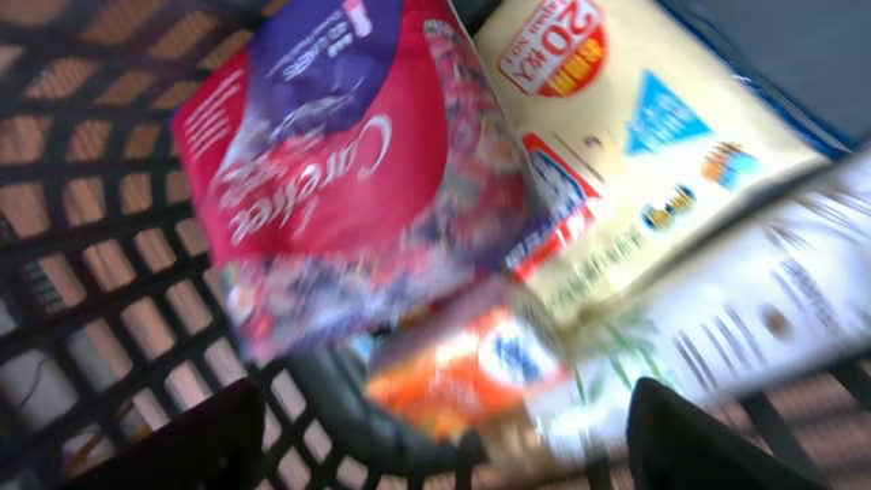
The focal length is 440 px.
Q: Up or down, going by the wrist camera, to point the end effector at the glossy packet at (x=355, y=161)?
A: Up.
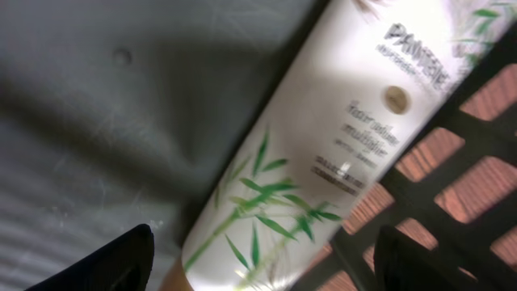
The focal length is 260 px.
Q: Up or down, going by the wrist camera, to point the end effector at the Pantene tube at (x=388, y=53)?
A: Up.
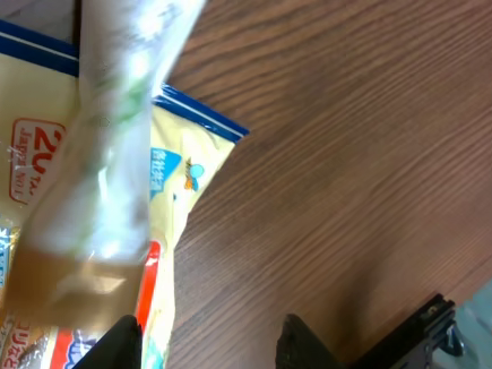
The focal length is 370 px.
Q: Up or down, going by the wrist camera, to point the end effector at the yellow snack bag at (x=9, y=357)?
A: Down.
